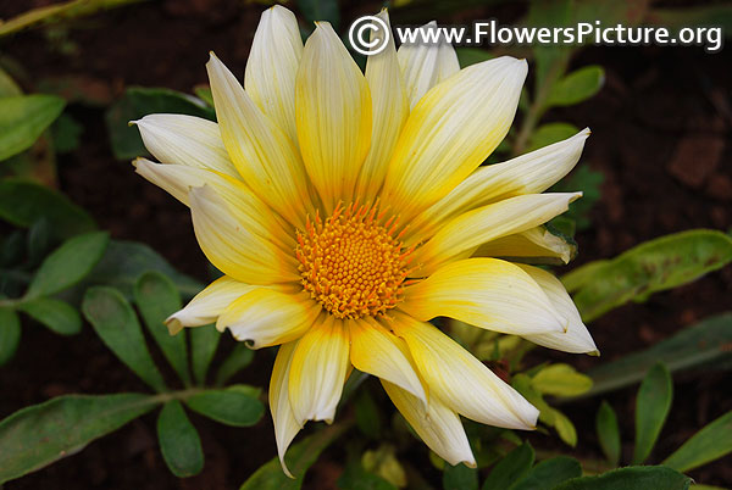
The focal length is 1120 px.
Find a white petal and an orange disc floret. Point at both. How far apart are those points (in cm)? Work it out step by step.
White petal: pixel (332, 115), depth ≈ 18.7 cm
Orange disc floret: pixel (353, 261), depth ≈ 19.9 cm
Difference across the image ≈ 2.5 cm
Depth difference = 19.9 - 18.7 = 1.2 cm
Total distance = √(difference across the image² + depth difference²) = √(2.5² + 1.2²) = 2.8 cm
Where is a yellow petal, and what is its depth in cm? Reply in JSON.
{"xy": [382, 115], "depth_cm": 19.2}
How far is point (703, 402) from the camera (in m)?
0.27
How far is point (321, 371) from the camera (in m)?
0.17
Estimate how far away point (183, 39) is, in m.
0.29
